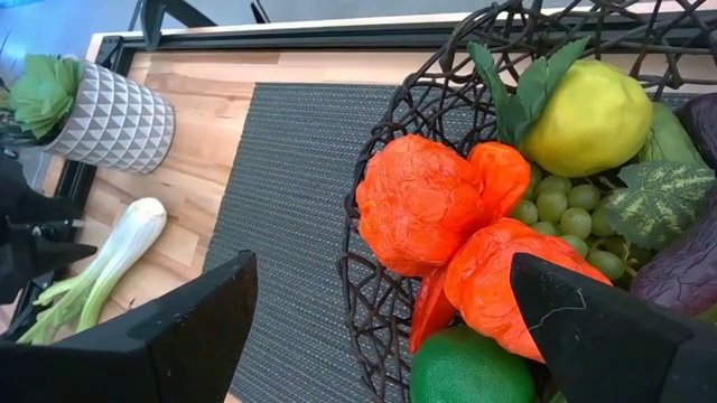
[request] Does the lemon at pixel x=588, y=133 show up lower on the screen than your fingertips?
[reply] No.
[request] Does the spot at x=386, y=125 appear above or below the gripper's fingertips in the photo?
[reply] In the photo, the spot at x=386, y=125 is above the gripper's fingertips.
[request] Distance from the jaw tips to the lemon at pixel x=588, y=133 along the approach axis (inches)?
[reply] 4.2 inches in the pointing direction.
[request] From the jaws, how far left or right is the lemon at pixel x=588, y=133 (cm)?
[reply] From here, 11.9 centimeters right.
